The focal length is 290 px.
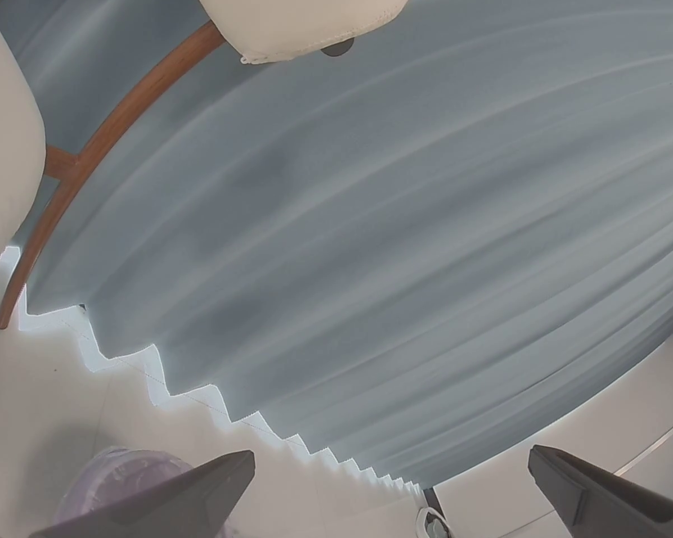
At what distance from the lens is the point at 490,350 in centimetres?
84.4

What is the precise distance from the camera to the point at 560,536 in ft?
3.41

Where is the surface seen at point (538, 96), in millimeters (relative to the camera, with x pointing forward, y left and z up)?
(393, -328, 310)

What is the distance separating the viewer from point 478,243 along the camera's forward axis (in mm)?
645

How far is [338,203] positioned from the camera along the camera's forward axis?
51.6 centimetres

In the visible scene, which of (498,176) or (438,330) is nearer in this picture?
(498,176)

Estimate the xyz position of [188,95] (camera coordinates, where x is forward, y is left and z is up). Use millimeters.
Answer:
(341, 196, 226)

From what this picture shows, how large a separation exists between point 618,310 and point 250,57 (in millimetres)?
1453

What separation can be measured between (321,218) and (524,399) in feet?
4.26

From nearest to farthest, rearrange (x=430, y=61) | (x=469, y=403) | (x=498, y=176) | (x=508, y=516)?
1. (x=430, y=61)
2. (x=498, y=176)
3. (x=469, y=403)
4. (x=508, y=516)

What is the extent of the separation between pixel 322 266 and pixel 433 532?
1865 mm

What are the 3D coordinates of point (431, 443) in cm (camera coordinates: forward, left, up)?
(116.8, -43.0, -81.8)

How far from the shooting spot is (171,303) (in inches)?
19.99

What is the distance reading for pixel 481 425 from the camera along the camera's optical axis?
3.847 ft

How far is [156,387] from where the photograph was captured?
696mm

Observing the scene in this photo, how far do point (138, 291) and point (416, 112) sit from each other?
574 mm

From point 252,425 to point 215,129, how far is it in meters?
0.91

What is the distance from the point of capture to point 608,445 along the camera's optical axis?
4.013ft

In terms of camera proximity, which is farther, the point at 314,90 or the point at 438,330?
the point at 438,330

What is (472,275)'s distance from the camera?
26.37 inches

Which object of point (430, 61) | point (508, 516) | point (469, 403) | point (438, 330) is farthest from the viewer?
point (508, 516)

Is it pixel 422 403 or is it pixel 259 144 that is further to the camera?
pixel 422 403

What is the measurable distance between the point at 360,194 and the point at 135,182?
1.223ft
